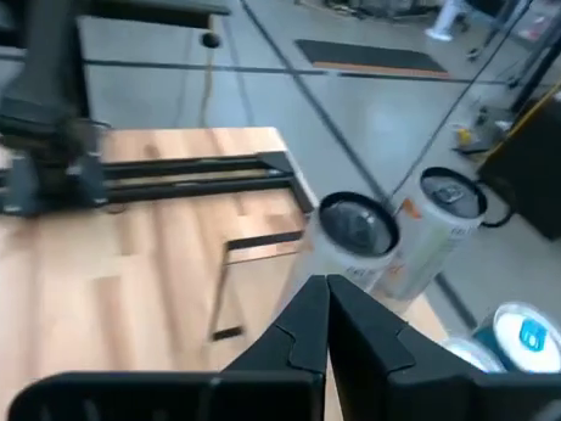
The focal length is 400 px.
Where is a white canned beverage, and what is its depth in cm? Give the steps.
Pixel: (351, 233)
Opposite edges: (300, 248), (378, 276)
Size in the image = √((378 - 300)² + (276 - 248)²) = 83 px
Real size ≈ 5.3 cm
Depth = focal length × real size / size in the image = 400 × 5.3 / 83 = 25.5 cm
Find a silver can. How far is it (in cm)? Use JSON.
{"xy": [519, 332], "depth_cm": 24.4}
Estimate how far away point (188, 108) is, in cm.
225.2
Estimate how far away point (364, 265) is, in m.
0.236
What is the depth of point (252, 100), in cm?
248.0
